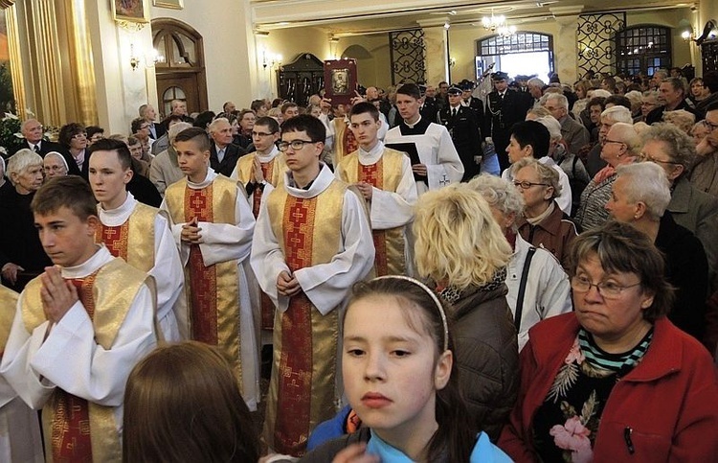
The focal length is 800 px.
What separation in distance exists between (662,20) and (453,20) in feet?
24.0

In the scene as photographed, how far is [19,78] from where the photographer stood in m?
12.7

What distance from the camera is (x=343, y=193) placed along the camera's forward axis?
15.8 ft

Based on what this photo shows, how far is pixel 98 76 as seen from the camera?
13.8 m

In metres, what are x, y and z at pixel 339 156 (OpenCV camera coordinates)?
(-0.19, -0.74, 7.86)

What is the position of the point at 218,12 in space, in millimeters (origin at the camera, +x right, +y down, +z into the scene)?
(-3181, -4951, 18109)

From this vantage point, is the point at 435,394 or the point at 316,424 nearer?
the point at 435,394

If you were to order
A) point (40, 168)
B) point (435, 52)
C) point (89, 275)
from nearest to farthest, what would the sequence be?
point (89, 275) → point (40, 168) → point (435, 52)

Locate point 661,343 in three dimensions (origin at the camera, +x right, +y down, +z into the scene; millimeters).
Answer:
(945, 349, 2490)

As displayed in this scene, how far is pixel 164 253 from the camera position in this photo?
4.49 metres

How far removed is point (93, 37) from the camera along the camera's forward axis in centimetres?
1370

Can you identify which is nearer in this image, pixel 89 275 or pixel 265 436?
pixel 89 275

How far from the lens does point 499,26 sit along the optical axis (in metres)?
26.2

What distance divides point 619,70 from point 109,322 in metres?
25.6

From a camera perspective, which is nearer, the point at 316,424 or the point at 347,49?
the point at 316,424

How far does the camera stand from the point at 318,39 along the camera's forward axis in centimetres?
2491

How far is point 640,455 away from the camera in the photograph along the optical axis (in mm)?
2395

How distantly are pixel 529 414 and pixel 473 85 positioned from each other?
62.2ft

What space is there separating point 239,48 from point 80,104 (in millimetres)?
5665

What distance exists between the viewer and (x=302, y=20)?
18.3 m

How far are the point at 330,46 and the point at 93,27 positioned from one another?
1324 centimetres

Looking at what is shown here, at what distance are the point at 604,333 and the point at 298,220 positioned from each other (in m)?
2.60

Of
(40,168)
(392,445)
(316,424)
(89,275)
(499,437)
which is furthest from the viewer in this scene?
(40,168)
